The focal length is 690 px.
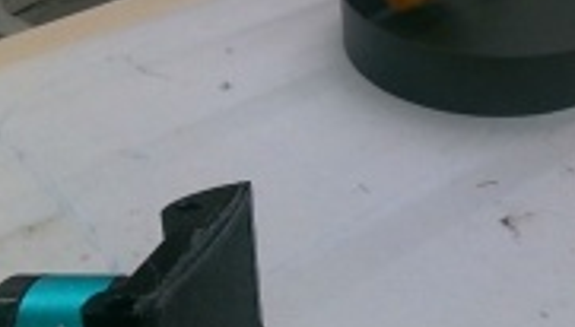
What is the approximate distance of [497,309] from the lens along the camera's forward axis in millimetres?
213

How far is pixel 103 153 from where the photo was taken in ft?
1.017

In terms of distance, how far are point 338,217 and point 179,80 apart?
12.8 cm

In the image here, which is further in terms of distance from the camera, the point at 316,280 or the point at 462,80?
the point at 462,80

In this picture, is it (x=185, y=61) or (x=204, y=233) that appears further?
(x=185, y=61)

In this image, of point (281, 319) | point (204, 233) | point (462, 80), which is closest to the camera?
point (204, 233)

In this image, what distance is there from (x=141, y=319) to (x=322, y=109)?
0.814ft

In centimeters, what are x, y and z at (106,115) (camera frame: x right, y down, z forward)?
(-7.9, -2.1, 33.3)

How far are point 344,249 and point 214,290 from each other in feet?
0.523

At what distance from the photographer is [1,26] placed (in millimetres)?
1721

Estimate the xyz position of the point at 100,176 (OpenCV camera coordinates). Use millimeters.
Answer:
(-74, 6, 298)

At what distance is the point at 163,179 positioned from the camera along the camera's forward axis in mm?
291

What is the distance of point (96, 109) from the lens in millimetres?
337

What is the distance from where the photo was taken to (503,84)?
0.283m

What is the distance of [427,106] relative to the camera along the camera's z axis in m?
0.306

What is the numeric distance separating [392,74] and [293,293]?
0.400 feet

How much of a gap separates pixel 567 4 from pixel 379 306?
233 millimetres

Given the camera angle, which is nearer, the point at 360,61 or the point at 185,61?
the point at 360,61

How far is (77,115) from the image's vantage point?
0.336 m

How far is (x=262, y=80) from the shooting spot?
13.40 inches

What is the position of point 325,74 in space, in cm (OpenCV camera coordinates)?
(2.0, -4.2, 33.9)

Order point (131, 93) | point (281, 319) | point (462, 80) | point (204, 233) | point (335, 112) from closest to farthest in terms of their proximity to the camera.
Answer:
point (204, 233)
point (281, 319)
point (462, 80)
point (335, 112)
point (131, 93)

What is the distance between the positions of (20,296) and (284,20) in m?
0.315
